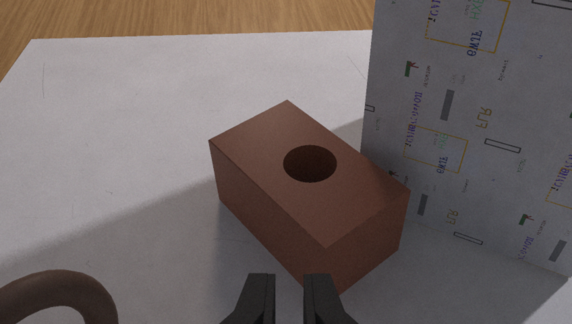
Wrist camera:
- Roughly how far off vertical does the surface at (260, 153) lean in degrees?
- 90 degrees.
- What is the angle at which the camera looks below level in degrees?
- 44 degrees.
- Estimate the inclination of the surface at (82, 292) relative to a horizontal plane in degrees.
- 80 degrees.
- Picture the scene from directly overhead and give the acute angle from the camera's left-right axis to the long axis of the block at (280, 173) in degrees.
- 51 degrees.
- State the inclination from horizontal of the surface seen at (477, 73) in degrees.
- 90 degrees.
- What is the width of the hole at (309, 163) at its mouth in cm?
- 2.3 centimeters.
